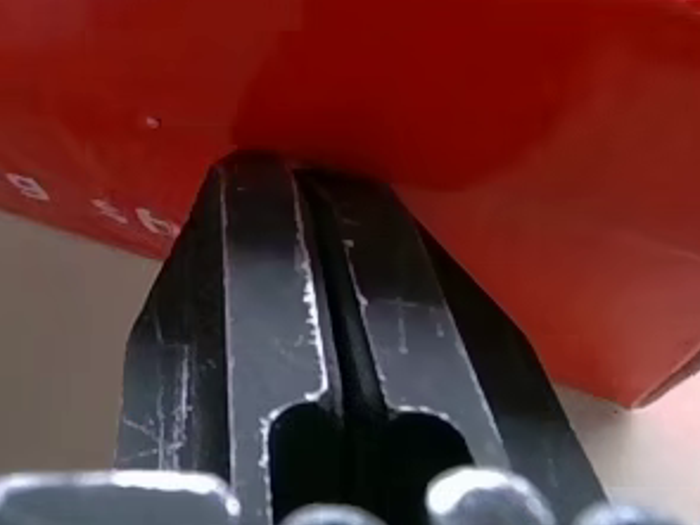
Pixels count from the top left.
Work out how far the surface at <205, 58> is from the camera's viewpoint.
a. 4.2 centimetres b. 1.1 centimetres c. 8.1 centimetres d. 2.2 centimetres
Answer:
c
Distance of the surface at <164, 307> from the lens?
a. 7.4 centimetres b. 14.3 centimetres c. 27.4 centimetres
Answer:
a
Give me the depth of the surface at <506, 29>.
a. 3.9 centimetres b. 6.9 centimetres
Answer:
b
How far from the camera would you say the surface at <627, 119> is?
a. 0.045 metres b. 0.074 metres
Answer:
b
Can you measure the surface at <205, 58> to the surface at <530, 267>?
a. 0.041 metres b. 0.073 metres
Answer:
a
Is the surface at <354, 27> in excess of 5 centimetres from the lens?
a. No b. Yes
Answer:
b
